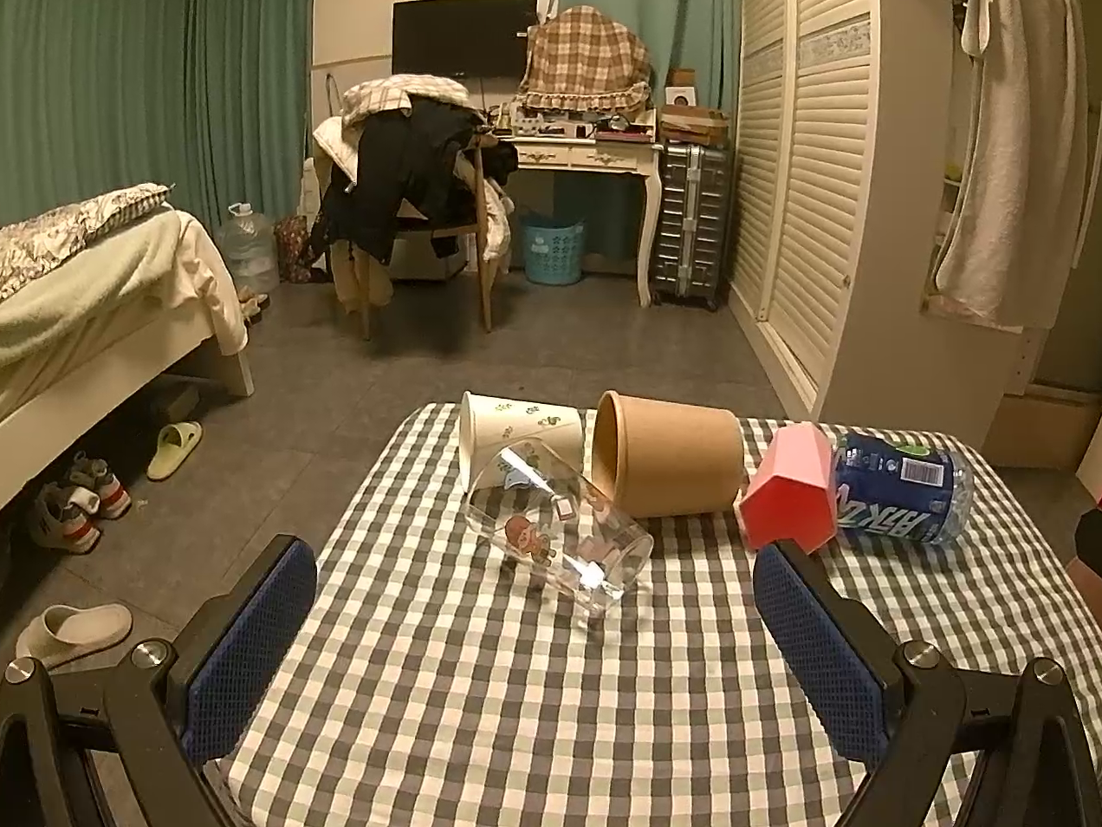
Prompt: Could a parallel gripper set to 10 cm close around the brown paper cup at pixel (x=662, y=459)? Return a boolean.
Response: True

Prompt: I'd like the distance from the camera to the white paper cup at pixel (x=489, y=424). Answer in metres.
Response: Roughly 0.363 m

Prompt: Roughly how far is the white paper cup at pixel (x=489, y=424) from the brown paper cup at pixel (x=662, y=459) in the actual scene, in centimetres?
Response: Roughly 11.9 cm

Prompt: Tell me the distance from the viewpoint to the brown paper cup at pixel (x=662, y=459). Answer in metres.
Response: Roughly 0.326 m

